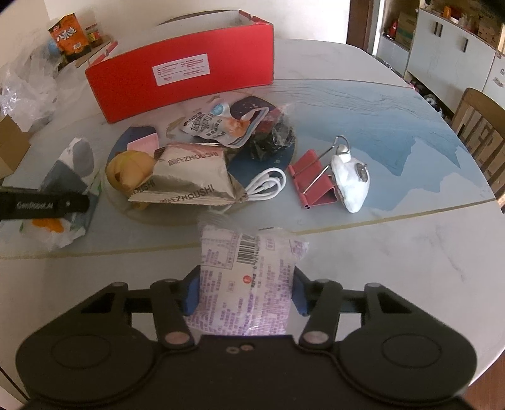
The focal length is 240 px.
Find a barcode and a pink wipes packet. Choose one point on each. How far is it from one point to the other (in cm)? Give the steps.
Barcode: pixel (248, 248), depth ≈ 12.9 cm
Pink wipes packet: pixel (246, 273), depth ≈ 12.3 cm
Gap in the image plane ≈ 1.3 cm
Depth gap = 12.9 - 12.3 = 0.6 cm
Straight-line distance = sqrt(gap in the image plane^2 + depth gap^2) = sqrt(1.3^2 + 0.6^2) = 1.4 cm
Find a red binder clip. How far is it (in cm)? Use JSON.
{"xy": [314, 187], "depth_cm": 20.1}
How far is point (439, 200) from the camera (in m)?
0.203
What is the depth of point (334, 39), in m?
0.986
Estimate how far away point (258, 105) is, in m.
0.306
